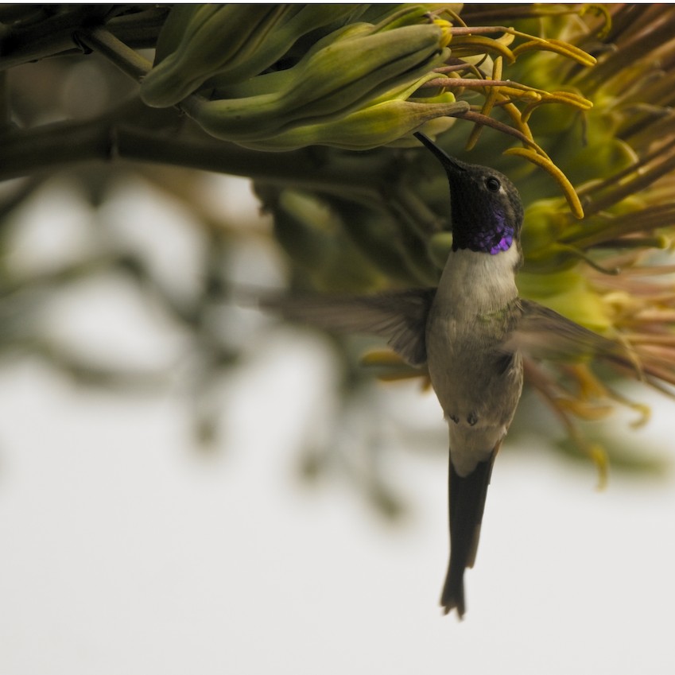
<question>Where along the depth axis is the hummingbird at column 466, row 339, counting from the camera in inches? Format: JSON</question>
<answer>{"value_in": 14.7}</answer>
